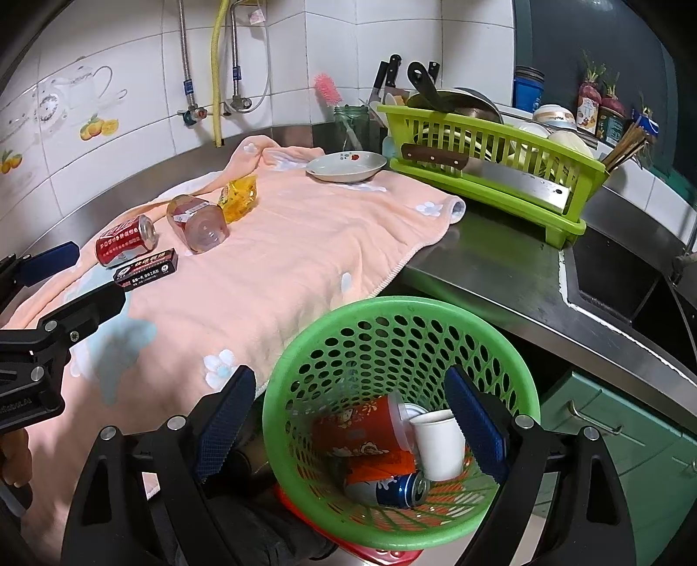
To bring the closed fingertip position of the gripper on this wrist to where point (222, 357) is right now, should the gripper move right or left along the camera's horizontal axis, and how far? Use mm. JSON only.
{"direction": "left", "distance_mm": 115}

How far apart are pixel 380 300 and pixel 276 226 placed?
7.77 inches

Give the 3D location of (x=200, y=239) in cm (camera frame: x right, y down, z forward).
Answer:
(-20.9, -8.0, 33.3)

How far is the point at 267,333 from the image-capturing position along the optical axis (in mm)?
250

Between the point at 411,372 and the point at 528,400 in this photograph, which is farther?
the point at 411,372

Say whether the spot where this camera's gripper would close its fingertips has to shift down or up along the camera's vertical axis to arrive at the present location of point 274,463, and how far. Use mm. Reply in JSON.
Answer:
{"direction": "down", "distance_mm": 98}

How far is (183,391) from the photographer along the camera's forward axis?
192mm

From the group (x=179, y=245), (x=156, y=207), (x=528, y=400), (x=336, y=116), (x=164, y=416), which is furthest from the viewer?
(x=336, y=116)

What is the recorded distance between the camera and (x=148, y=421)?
0.165 meters

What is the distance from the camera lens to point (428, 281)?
1.041 feet

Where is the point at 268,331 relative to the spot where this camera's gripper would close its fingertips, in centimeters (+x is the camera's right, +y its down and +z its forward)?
(-7.8, -0.2, 12.3)

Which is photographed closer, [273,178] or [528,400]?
[528,400]

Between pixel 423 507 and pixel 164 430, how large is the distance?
33.7 cm

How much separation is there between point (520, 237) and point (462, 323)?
231 mm

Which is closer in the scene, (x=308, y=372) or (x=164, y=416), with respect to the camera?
(x=164, y=416)

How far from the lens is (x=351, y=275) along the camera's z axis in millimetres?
332

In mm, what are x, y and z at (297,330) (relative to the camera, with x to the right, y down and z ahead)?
(-53, 36, 279)

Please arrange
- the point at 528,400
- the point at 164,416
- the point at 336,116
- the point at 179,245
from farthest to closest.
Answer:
the point at 336,116 > the point at 179,245 > the point at 528,400 > the point at 164,416

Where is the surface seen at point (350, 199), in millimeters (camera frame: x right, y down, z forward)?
(5, -163, 433)

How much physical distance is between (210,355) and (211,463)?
0.174 metres

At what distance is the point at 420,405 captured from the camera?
41.5 cm

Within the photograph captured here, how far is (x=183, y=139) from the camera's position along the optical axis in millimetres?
493

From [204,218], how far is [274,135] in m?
0.515

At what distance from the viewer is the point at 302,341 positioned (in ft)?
0.901

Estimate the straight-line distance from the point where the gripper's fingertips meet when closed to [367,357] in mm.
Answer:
237

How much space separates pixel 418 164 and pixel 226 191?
1.152ft

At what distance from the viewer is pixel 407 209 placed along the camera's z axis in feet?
1.286
